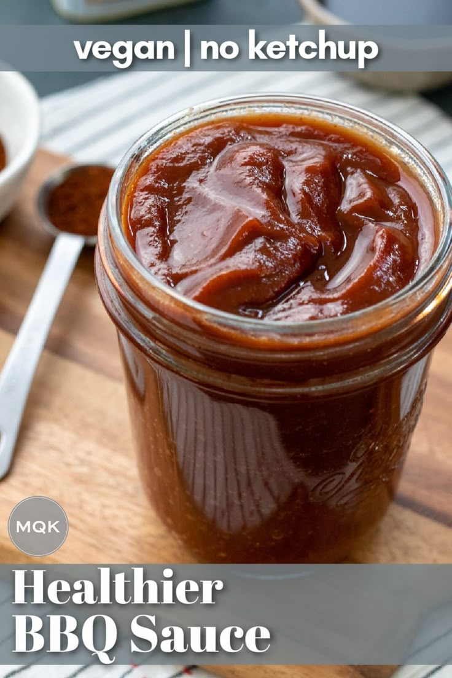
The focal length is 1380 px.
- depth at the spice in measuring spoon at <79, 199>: 46 centimetres.
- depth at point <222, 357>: 31 centimetres.
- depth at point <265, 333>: 31 centimetres.
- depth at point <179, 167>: 34 centimetres.
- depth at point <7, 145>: 47 centimetres.
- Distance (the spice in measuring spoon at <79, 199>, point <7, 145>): 3 centimetres.
